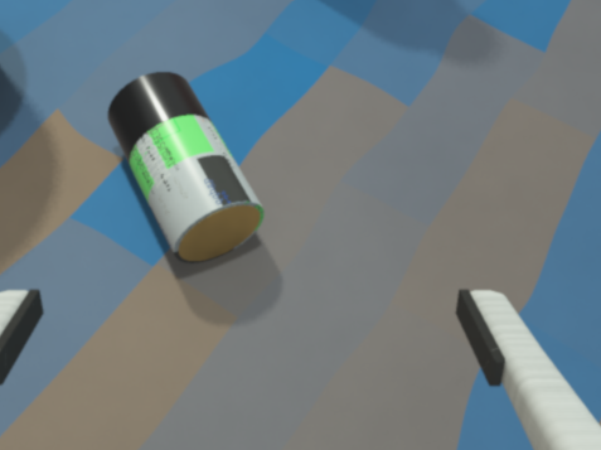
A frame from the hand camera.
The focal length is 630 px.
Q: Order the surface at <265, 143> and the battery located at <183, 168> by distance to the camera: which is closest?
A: The battery located at <183, 168>.
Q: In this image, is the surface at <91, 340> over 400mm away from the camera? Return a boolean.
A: False
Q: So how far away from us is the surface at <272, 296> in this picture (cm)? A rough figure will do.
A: 22cm.
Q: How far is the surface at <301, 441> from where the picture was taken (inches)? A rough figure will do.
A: 8in.
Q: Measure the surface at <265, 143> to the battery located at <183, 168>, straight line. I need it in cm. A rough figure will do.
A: 6cm.
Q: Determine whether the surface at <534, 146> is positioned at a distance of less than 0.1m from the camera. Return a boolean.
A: False
